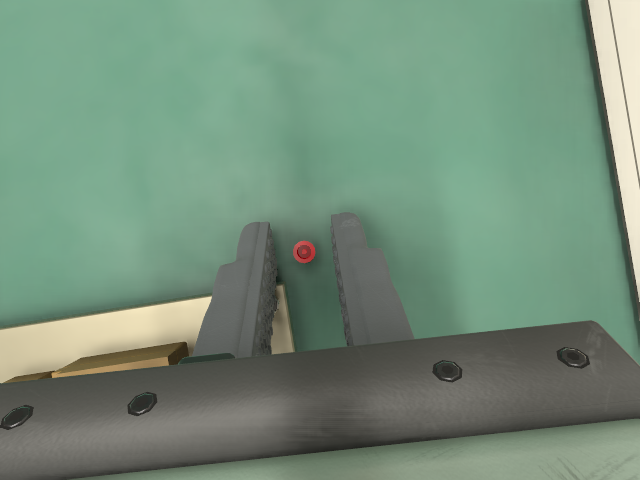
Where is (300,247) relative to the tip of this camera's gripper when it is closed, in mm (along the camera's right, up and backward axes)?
(-1, -3, -6)

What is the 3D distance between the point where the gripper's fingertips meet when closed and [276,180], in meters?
0.027

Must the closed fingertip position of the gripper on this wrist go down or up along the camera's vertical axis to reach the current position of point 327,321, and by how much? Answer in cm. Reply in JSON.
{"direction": "down", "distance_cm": 3.3}

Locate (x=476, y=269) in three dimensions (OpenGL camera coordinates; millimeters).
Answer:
(63, -12, -171)

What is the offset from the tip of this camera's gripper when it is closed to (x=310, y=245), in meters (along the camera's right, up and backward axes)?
(0.003, -0.002, -0.002)

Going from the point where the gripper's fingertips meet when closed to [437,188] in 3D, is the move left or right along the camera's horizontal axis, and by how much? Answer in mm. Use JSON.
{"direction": "right", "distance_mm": 54}

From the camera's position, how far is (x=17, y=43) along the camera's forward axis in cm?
17.0

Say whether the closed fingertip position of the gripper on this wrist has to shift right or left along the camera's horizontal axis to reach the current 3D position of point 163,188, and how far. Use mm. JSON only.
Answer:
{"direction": "left", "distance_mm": 57}

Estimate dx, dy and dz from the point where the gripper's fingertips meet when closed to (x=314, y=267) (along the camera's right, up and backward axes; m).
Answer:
(0.004, -0.011, -0.008)

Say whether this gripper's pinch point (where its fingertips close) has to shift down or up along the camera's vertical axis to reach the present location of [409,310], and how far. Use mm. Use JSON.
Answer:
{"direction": "down", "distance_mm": 29}

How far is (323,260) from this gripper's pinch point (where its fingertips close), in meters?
0.014

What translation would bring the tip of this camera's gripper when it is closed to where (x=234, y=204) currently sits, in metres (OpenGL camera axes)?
(-0.028, 0.014, -0.007)

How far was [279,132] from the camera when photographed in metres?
0.170

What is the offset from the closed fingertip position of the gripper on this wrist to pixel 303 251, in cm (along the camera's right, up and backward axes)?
(0.0, -0.4, -0.3)

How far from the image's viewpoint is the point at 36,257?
17.2 cm

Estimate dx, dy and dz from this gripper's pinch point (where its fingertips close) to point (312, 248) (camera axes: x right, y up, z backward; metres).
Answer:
(0.004, -0.003, -0.002)

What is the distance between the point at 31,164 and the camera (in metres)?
0.171
